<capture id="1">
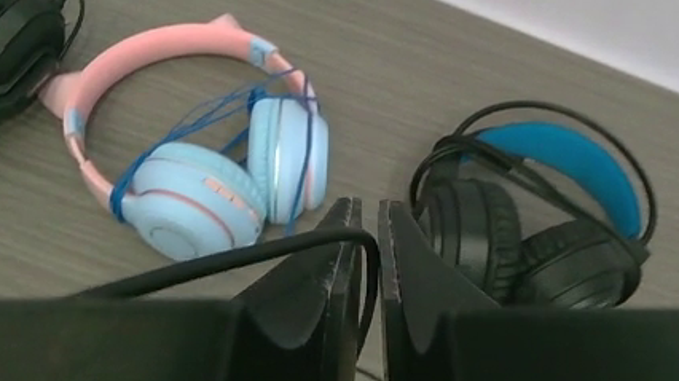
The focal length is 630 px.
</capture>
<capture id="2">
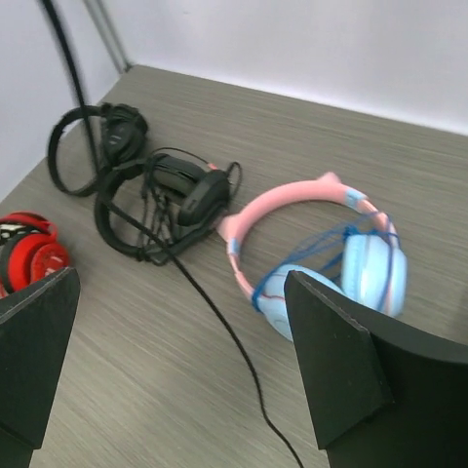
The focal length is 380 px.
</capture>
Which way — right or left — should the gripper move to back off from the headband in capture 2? left
